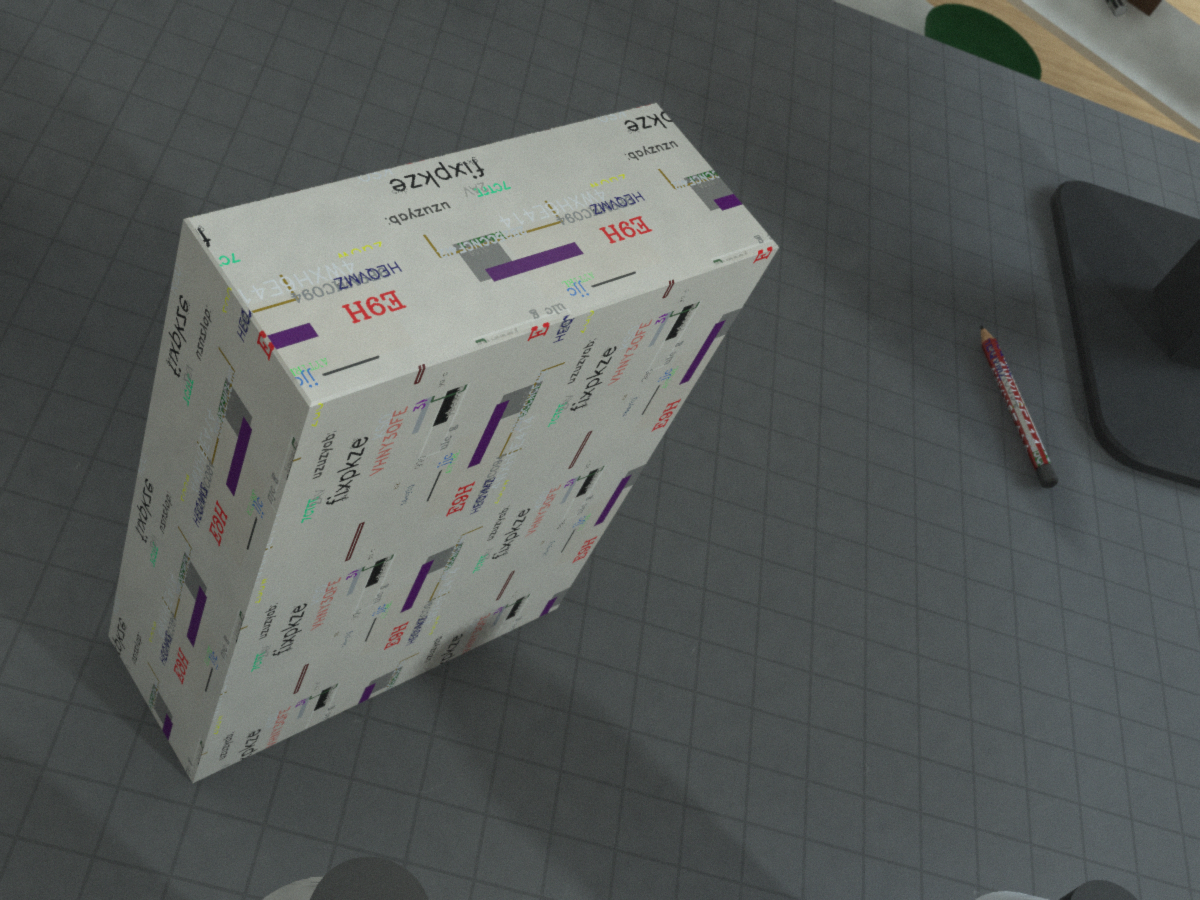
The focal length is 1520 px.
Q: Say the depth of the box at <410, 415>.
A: 0.404 m
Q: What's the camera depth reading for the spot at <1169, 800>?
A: 0.675 m
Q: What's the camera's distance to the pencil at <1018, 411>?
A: 0.785 m
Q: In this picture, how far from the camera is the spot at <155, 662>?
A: 0.521 m
